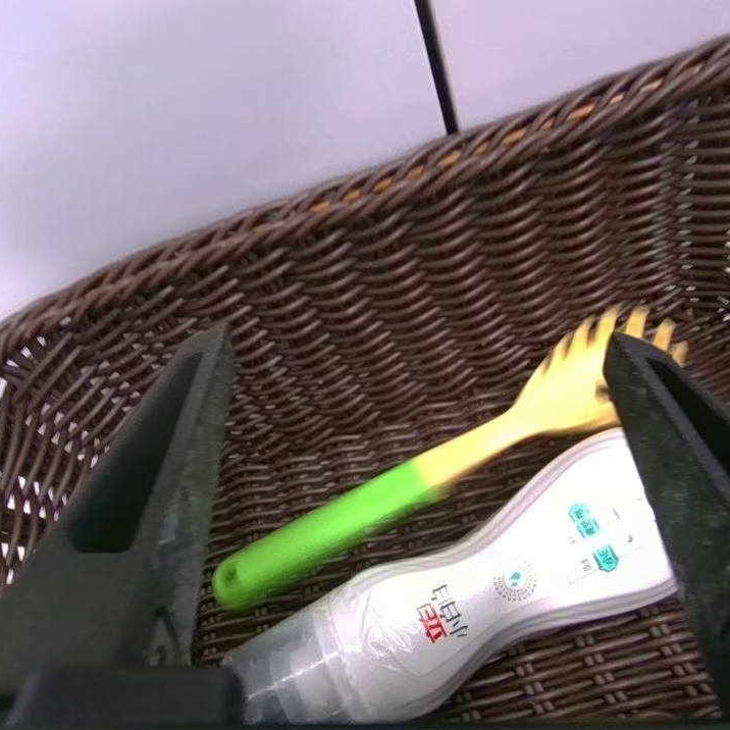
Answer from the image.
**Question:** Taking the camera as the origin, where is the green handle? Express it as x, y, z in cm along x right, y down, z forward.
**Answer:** (-3.3, 7.3, 23.9)

